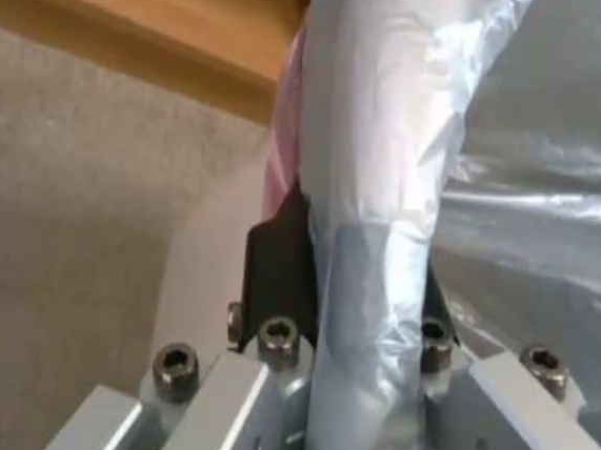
Pick the farther one: the surface at <24, 15> or the surface at <286, 290>.
The surface at <24, 15>
Which of the surface at <64, 315> and the surface at <268, 22> is the camera farther from?
The surface at <268, 22>
distance from camera to the surface at <193, 34>?
18.1 inches
